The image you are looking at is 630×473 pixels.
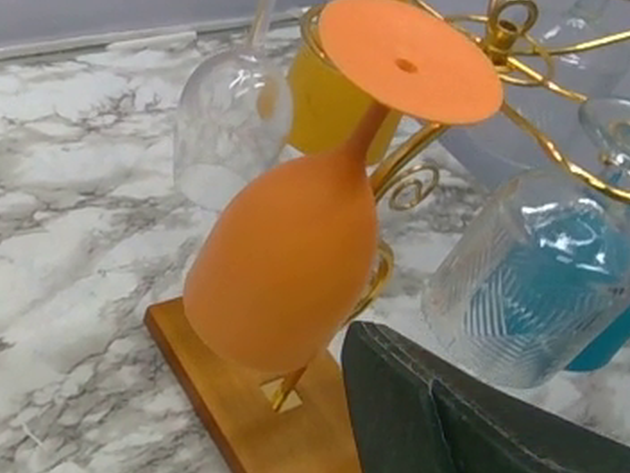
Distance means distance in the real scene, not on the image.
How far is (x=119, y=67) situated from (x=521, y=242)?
60.9 centimetres

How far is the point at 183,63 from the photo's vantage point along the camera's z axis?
86.9 centimetres

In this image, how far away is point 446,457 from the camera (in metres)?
0.105

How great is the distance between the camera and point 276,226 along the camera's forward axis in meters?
0.345

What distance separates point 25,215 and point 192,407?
0.222 meters

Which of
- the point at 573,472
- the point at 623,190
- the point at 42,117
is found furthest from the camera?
the point at 42,117

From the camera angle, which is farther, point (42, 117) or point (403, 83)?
point (42, 117)

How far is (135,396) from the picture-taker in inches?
21.76

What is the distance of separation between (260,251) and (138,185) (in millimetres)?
388

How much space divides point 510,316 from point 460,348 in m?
0.029

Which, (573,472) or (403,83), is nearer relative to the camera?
(573,472)

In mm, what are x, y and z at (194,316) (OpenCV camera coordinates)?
(-61, 40, 383)

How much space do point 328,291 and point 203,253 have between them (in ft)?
0.210

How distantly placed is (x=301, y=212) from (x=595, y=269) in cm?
11.5

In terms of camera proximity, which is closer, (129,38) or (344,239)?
(344,239)

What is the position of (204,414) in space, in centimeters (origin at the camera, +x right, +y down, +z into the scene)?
(-8.0, 12.8, 55.1)

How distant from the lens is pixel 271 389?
578mm

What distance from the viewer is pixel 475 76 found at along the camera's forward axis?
12.46 inches

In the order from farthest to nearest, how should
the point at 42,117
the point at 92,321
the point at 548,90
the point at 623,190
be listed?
the point at 42,117 → the point at 92,321 → the point at 548,90 → the point at 623,190

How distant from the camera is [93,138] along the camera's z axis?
0.730 m

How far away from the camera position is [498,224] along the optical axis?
0.333 meters

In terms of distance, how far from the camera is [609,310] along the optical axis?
1.116ft

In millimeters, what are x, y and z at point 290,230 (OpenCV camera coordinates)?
(-12, -3, 343)
